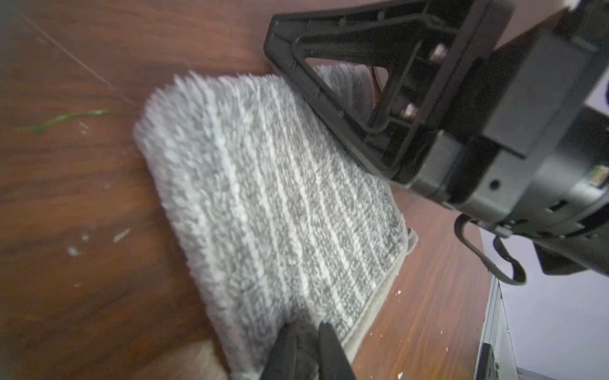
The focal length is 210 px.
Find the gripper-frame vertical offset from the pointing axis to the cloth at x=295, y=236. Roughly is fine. Move 3 cm up.
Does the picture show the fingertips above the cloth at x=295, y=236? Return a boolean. False.
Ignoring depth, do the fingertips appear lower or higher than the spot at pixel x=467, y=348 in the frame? In the frame, the fingertips appear higher than the spot at pixel x=467, y=348.
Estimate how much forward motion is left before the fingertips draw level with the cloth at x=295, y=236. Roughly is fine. It's 2 cm.
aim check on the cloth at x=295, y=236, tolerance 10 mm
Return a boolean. false
